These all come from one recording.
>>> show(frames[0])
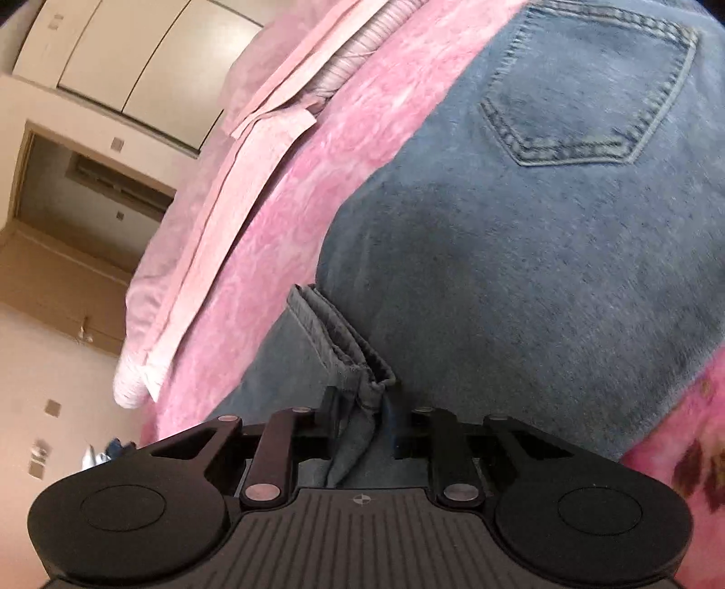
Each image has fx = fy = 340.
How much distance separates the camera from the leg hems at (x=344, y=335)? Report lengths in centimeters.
19.3 cm
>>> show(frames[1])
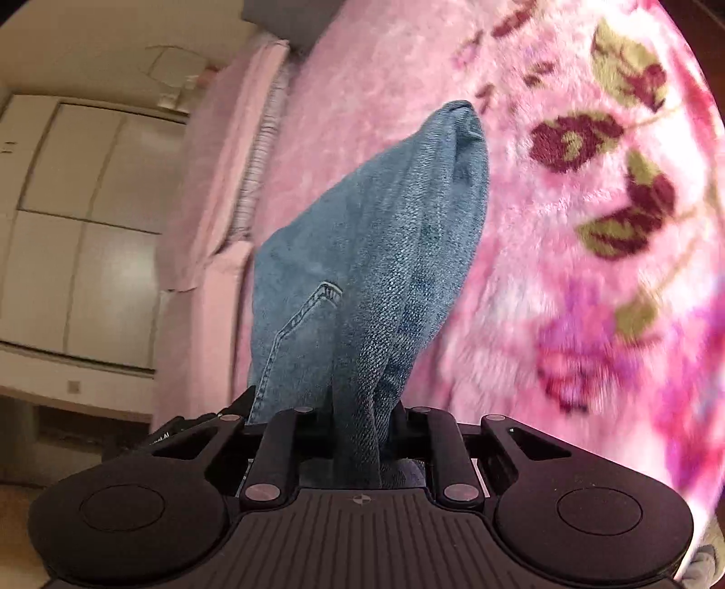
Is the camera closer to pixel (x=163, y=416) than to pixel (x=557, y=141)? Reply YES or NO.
NO
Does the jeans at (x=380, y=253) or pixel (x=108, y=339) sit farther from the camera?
pixel (x=108, y=339)
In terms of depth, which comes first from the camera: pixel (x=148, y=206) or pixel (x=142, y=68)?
pixel (x=142, y=68)
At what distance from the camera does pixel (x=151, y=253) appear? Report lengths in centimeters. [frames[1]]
187.9 cm
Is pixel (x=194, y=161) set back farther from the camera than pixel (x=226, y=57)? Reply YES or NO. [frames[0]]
YES
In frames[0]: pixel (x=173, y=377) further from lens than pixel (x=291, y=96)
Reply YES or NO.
YES
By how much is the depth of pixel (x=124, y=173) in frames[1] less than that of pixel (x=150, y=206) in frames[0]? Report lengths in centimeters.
111.3 cm
